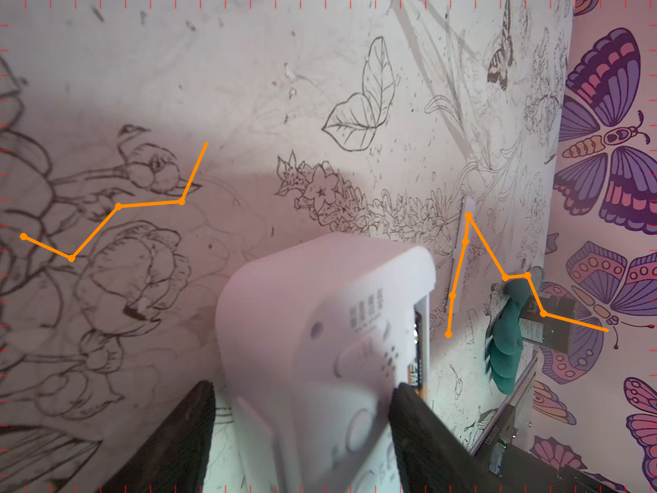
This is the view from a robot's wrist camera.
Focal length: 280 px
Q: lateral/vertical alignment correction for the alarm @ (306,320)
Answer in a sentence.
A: Aligning the claw with the alarm @ (306,320) in the end effector's frame takes 0.1 cm right and 4.3 cm up.
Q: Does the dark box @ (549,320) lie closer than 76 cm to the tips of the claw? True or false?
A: True.
